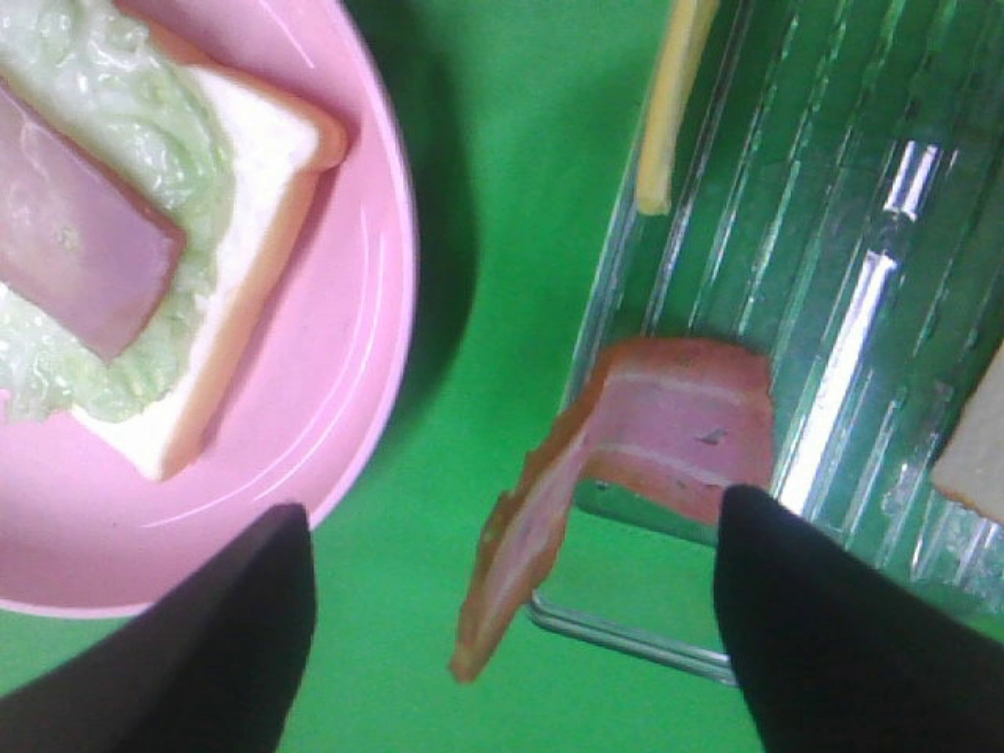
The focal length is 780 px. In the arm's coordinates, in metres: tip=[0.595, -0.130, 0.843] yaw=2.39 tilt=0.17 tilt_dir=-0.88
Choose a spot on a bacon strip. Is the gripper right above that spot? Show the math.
Bacon strip: at (88, 251)
Going straight down, the gripper lands at: (507, 538)
Error right in the image ≈ -0.112 m
Error up in the image ≈ 0.026 m
Image right, in the arm's axes = (cos(yaw), sin(yaw)) = (cos(2.39), sin(2.39)) = (-0.731, 0.683)
Image up, in the arm's axes = (-sin(yaw), cos(yaw)) = (-0.683, -0.731)
Move = error right × image right + error up × image up = -0.112 × (-0.731, 0.683) + 0.026 × (-0.683, -0.731) = (0.064, -0.096) m
Target = tip + move = (0.595, -0.130) + (0.064, -0.096) = (0.659, -0.226) m
Length of the move = √(0.064² + (-0.096)²) = 0.115 m
Lined up (within 0.02 m)? 0.115 ≥ 0.02, so no
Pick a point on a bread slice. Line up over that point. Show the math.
Bread slice: at (284, 140)
Going straight down, the gripper lands at: (507, 538)
Error right in the image ≈ -0.065 m
Error up in the image ≈ 0.053 m
Image right, in the arm's axes = (cos(yaw), sin(yaw)) = (cos(2.39), sin(2.39)) = (-0.731, 0.683)
Image up, in the arm's axes = (-sin(yaw), cos(yaw)) = (-0.683, -0.731)
Move = error right × image right + error up × image up = -0.065 × (-0.731, 0.683) + 0.053 × (-0.683, -0.731) = (0.011, -0.083) m
Target = tip + move = (0.595, -0.130) + (0.011, -0.083) = (0.606, -0.213) m
Length of the move = √(0.011² + (-0.083)²) = 0.084 m
Lined up already (within 0.02 m)? 0.084 ≥ 0.02, so no
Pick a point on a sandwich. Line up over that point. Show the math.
Sandwich: at (130, 312)
Going straight down, the gripper lands at: (507, 538)
Error right in the image ≈ -0.103 m
Error up in the image ≈ 0.011 m
Image right, in the arm's axes = (cos(yaw), sin(yaw)) = (cos(2.39), sin(2.39)) = (-0.731, 0.683)
Image up, in the arm's axes = (-sin(yaw), cos(yaw)) = (-0.683, -0.731)
Move = error right × image right + error up × image up = -0.103 × (-0.731, 0.683) + 0.011 × (-0.683, -0.731) = (0.068, -0.078) m
Target = tip + move = (0.595, -0.130) + (0.068, -0.078) = (0.663, -0.208) m
Length of the move = √(0.068² + (-0.078)²) = 0.103 m
Lined up already (within 0.02 m)? 0.103 ≥ 0.02, so no
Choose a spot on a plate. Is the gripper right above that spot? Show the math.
Plate: at (99, 540)
Going straight down, the gripper lands at: (507, 538)
Error right in the image ≈ -0.130 m
Error up in the image ≈ -0.064 m
Image right, in the arm's axes = (cos(yaw), sin(yaw)) = (cos(2.39), sin(2.39)) = (-0.731, 0.683)
Image up, in the arm's axes = (-sin(yaw), cos(yaw)) = (-0.683, -0.731)
Move = error right × image right + error up × image up = -0.130 × (-0.731, 0.683) + (-0.064) × (-0.683, -0.731) = (0.139, -0.042) m
Target = tip + move = (0.595, -0.130) + (0.139, -0.042) = (0.734, -0.172) m
Length of the move = √(0.139² + (-0.042)²) = 0.145 m
Lined up (within 0.02 m)? 0.145 ≥ 0.02, so no
